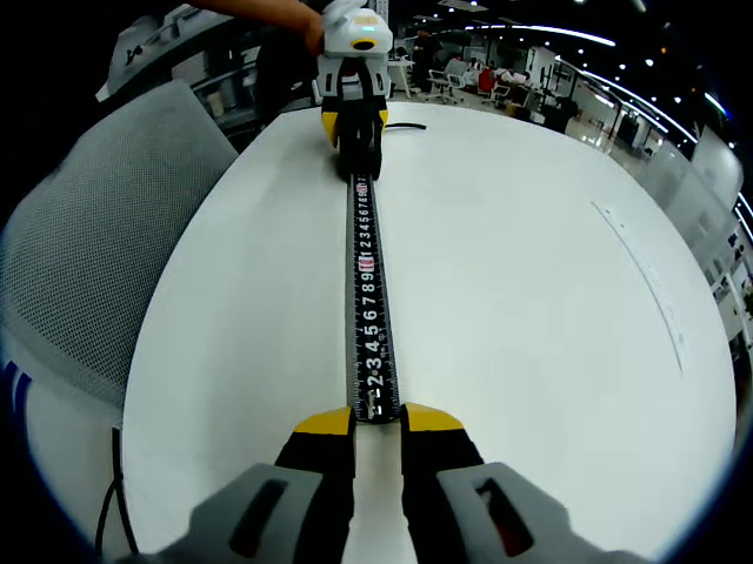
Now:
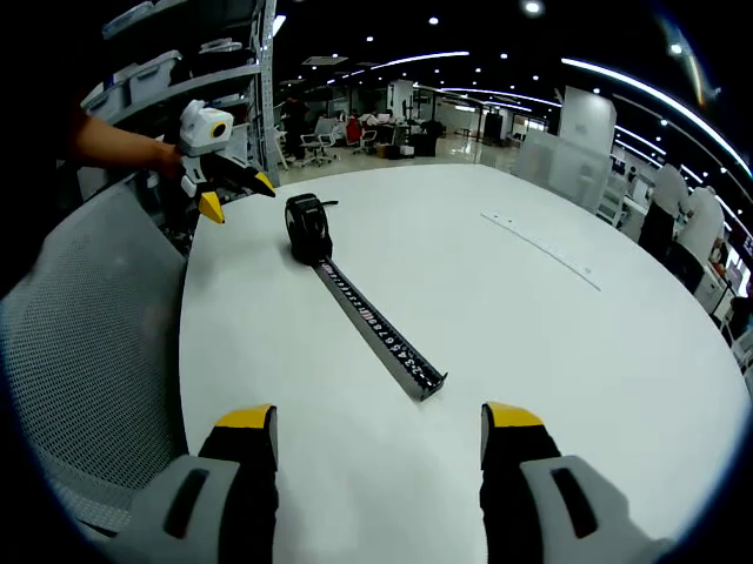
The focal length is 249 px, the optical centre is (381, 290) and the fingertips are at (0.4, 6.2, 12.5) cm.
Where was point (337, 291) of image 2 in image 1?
[350, 219]
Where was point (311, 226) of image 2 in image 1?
[354, 130]
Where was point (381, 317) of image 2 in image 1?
[382, 276]
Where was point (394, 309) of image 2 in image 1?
[416, 276]
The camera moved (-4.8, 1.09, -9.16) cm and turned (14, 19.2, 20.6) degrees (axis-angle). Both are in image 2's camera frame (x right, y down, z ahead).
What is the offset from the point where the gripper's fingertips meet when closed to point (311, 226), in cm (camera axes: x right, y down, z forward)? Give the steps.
Same point in image 1: (354, 130)
Lens distortion: noticeable, but triangulation still works here
Corrected for the turn = (354, 130) rotated by (-14, -19.2, -20.6) degrees = (226, 225)
Disparity in x = 226 - 311 = -85 px
Pixels from centre = 226 - 381 = -155 px
Depth = (focal length * move right - pixels from centre * move ahead) / disparity = (249 * (-4.8) - (-155) * (-9.16)) / (-85) = (-1195.2 - 1419.8) / (-85) = -2615 / (-85) = 30.8 cm
Right of the camera ~ -9.2 cm
Down from the camera ~ -8.4 cm
Offset = (right, down, depth) - fingertips = (-9.2, -8.4, 30.8) - (0.4, 6.2, 12.5) = (-9.6, -14.6, 18.3) cm
Between the fingers? no
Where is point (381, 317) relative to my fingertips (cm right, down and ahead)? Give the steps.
Same point in image 1: (382, 276)
Lens distortion: small
Corrected for the turn = (382, 276) rotated by (-14, -19.2, -20.6) degrees = (302, 354)
Disparity in x = 302 - 381 = -79 px
Pixels from centre = 302 - 381 = -79 px
Depth = (focal length * move right - pixels from centre * move ahead) / disparity = (249 * (-4.8) - (-79) * (-9.16)) / (-79) = (-1195.2 - 723.64) / (-79) = -1918.84 / (-79) = 24.3 cm
Right of the camera = (x - centre x) * depth / focal length = (381 - 381) * 24.3 / 249 = 0.0 cm
Down from the camera = (y - centre y) * depth / focal length = (317 - 290) * 24.3 / 249 = 2.6 cm
Offset = (right, down, depth) - fingertips = (0.0, 2.6, 24.3) - (0.4, 6.2, 12.5) = (-0.4, -3.6, 11.8) cm
Between the fingers? no
